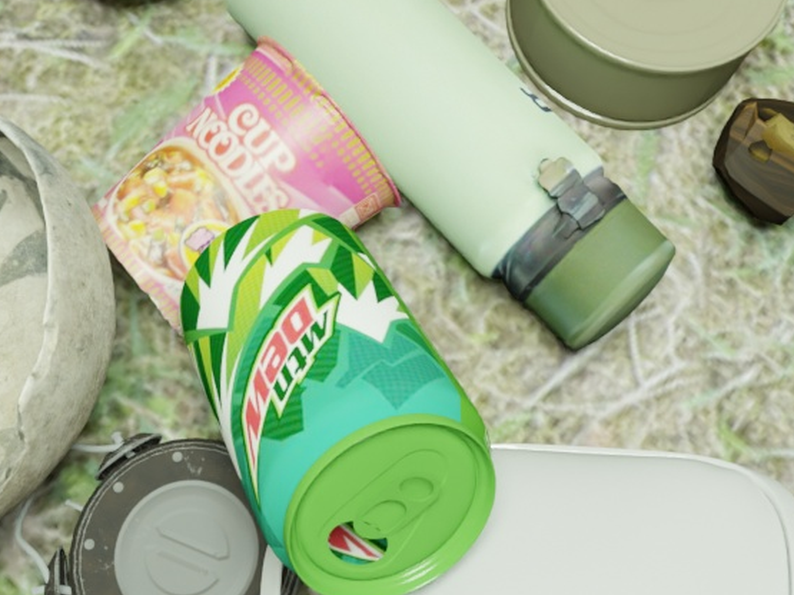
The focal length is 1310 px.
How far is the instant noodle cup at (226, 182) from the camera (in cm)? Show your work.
Edges: (132, 279), (341, 111)
Real span ≈ 11.6 cm
Span in the image = sqrt((341 - 132)^2 + (279 - 111)^2) = 268 px
Depth = focal length * real span / span in the image = 1310 * 11.6 / 268 = 56.7 cm
